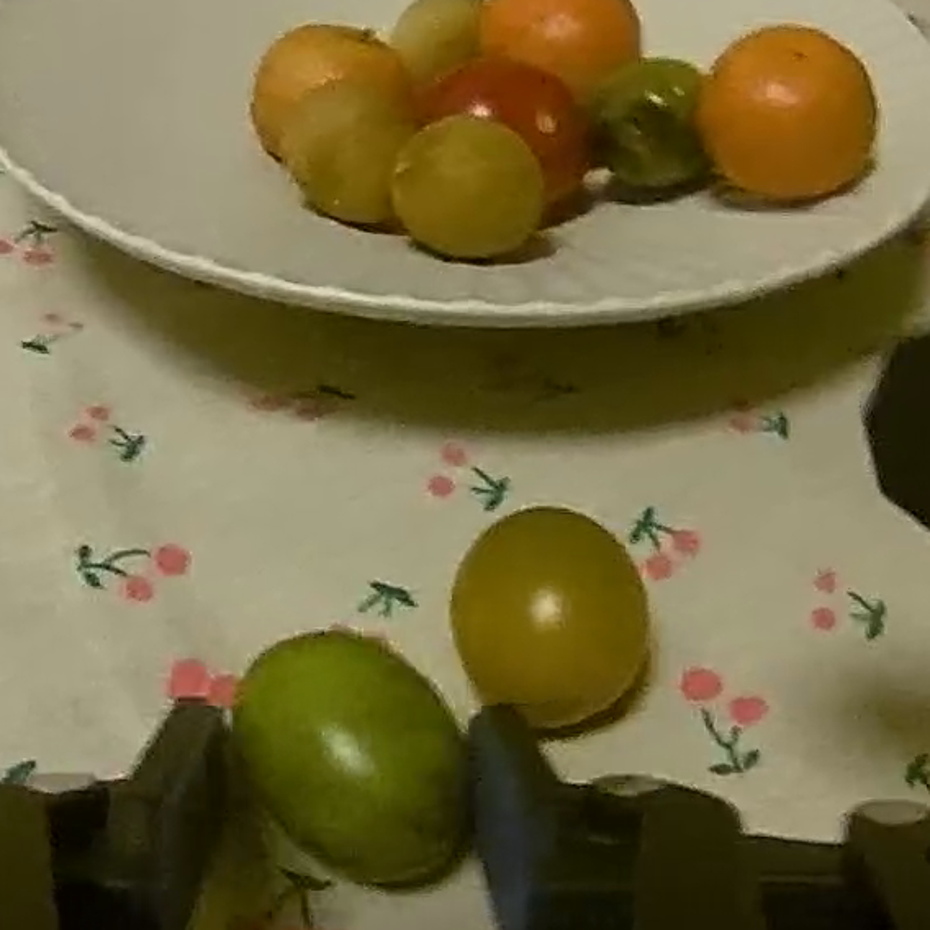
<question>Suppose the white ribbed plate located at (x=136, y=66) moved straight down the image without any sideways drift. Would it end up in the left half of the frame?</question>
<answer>yes</answer>
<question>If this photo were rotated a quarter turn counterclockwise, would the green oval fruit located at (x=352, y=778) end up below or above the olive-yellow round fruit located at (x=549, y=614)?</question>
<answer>below</answer>
